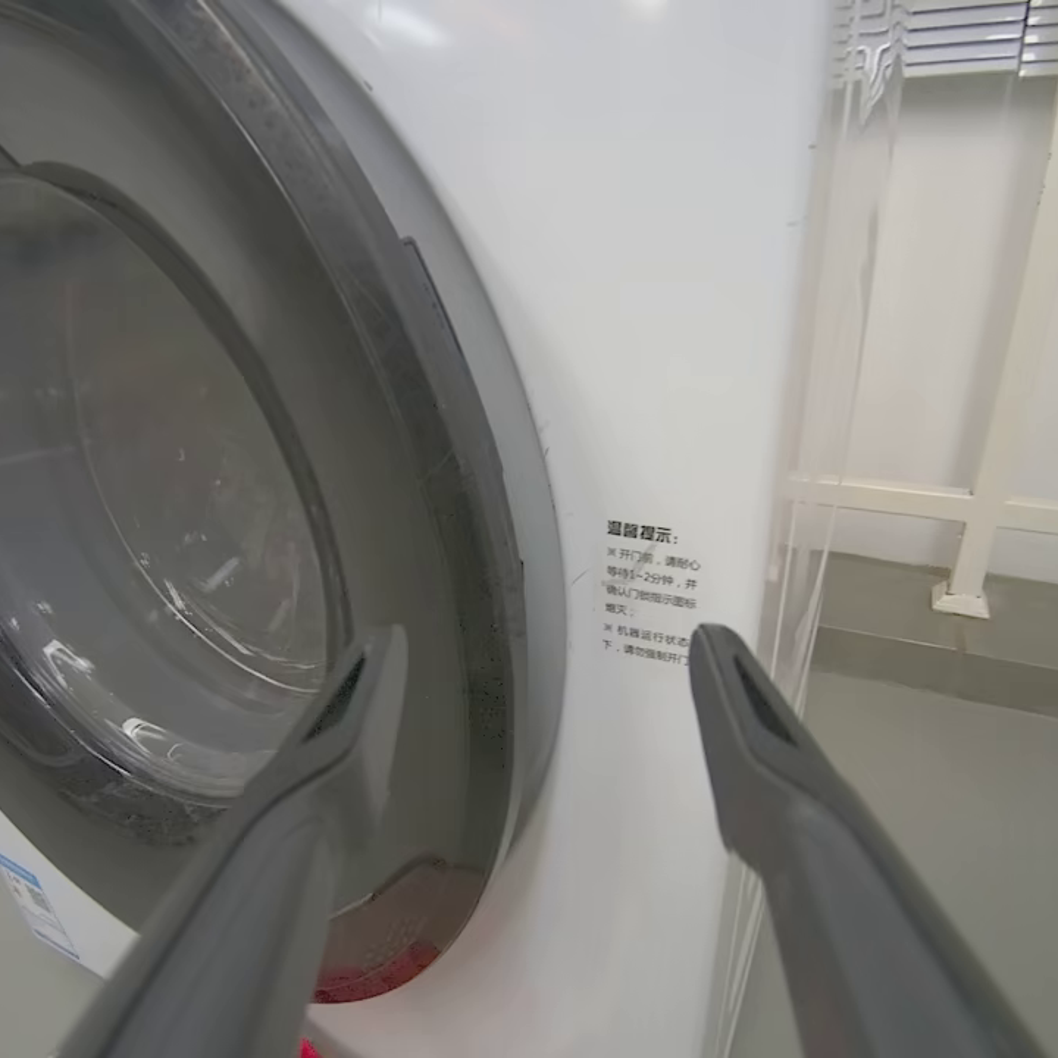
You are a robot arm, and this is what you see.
From the image, the width of the printed notice at [653, 570] is estimated at 37 mm.
